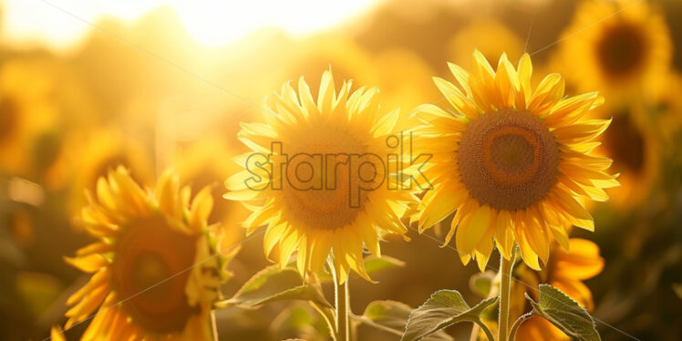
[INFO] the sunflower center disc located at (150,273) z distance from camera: 91.8 centimeters.
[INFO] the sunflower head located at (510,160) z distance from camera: 78.1 centimeters.
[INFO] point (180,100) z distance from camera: 104.3 centimeters.
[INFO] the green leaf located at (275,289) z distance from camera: 85.1 centimeters.
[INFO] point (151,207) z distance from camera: 90.2 centimeters.
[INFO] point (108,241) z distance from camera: 92.5 centimeters.
